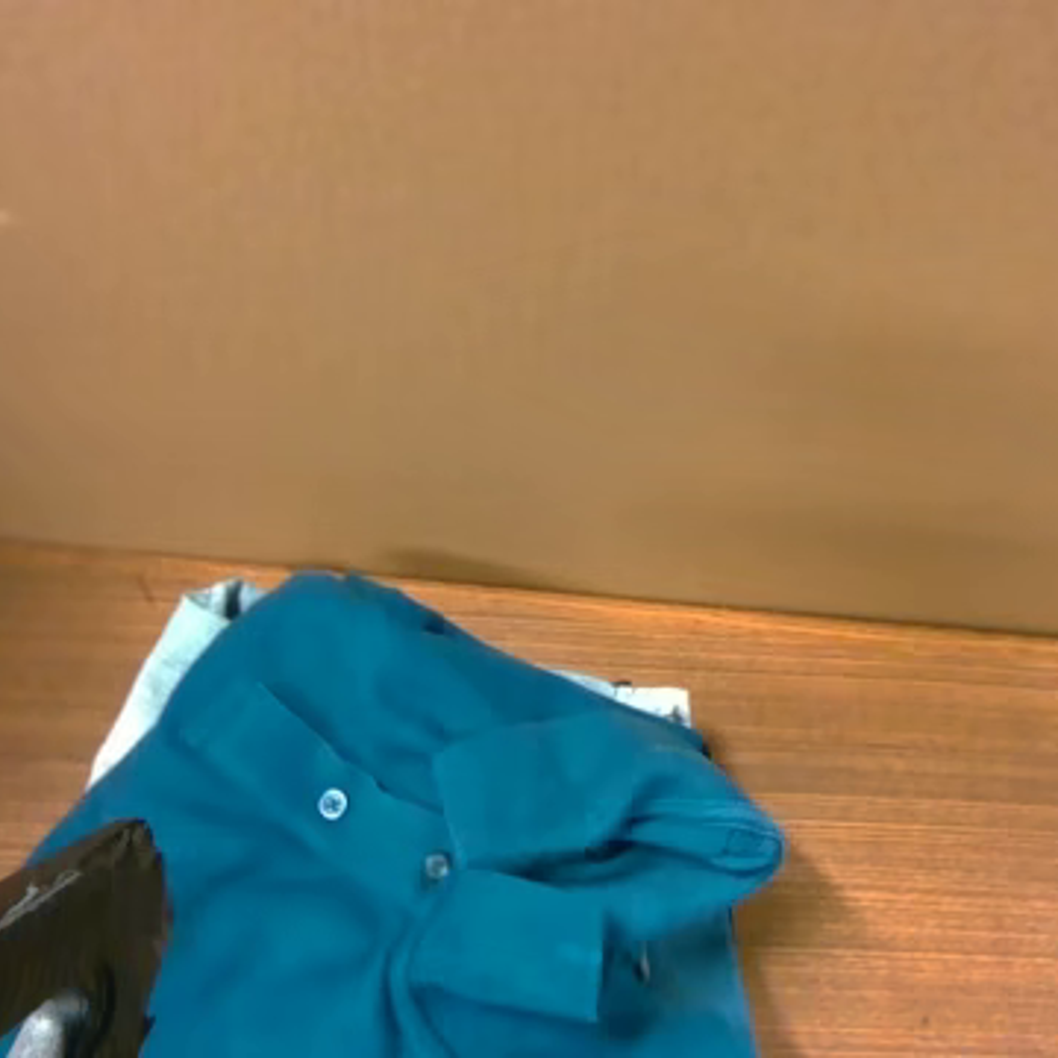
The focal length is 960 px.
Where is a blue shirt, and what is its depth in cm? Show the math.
Location: (465, 847)
Endpoints: (66, 817), (765, 817)
Span in the image = 765 - 66 = 699 px
Physical span ~ 27.3 cm
Depth = focal length * physical span / span in the image = 960 * 27.3 / 699 = 37.5 cm
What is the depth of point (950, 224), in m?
0.321
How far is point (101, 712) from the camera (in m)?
0.515
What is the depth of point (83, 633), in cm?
54.5
